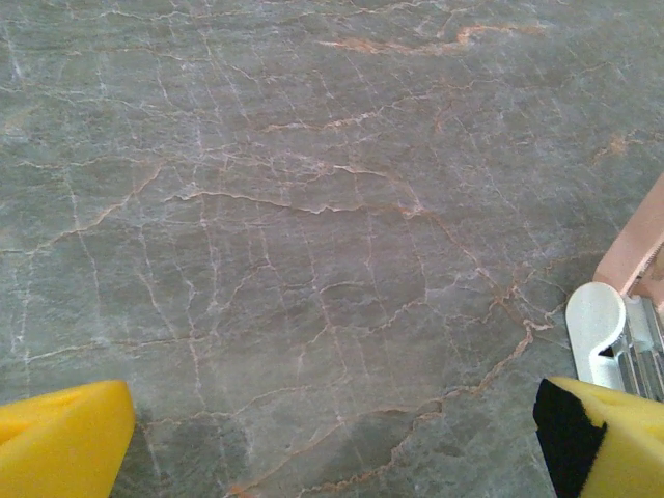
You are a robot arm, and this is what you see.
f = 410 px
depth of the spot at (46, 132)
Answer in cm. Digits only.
14.5
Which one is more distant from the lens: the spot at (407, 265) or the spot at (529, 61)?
spot at (529, 61)
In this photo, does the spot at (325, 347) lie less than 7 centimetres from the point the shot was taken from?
no
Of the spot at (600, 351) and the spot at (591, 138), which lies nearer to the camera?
spot at (600, 351)
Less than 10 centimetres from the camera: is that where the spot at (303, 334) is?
no
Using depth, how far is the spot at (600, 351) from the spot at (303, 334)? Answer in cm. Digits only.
11.7
